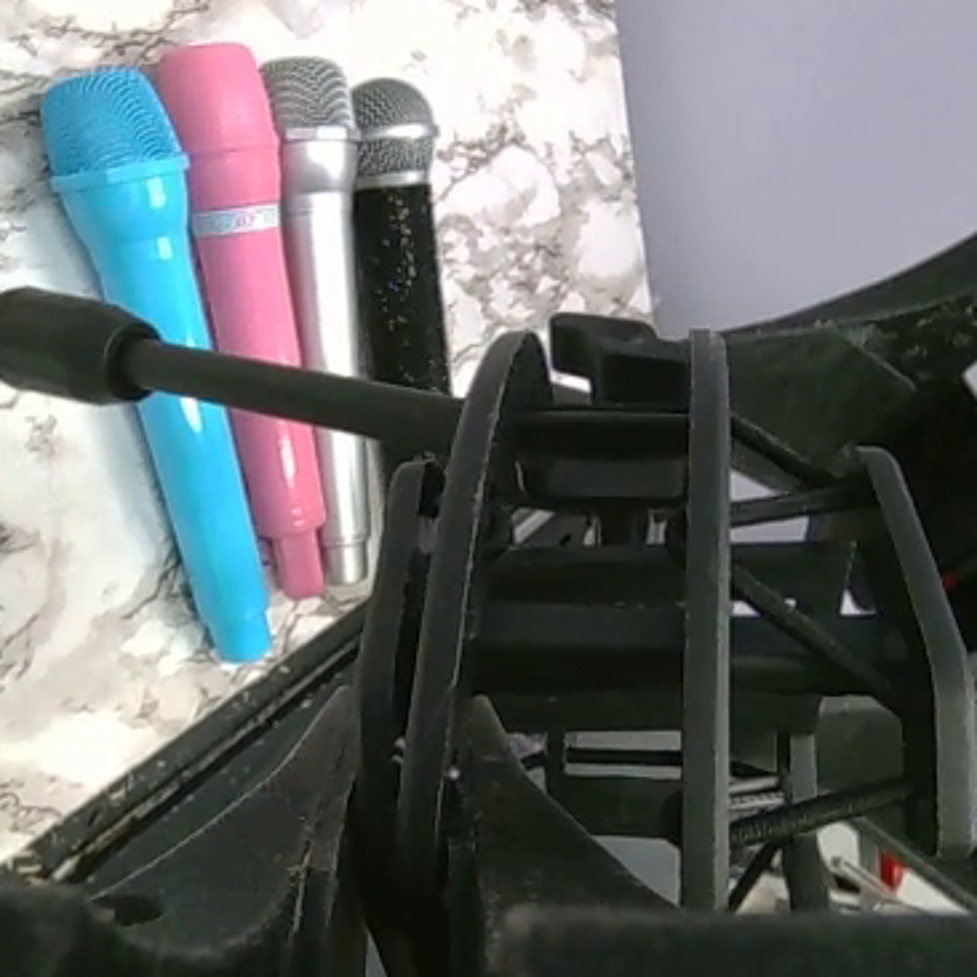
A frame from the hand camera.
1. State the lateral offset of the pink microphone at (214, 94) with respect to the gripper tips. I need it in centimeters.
Close to 9 cm left.
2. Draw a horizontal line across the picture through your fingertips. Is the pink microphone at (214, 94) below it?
No.
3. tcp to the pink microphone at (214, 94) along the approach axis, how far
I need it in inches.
About 12 in, forward only.
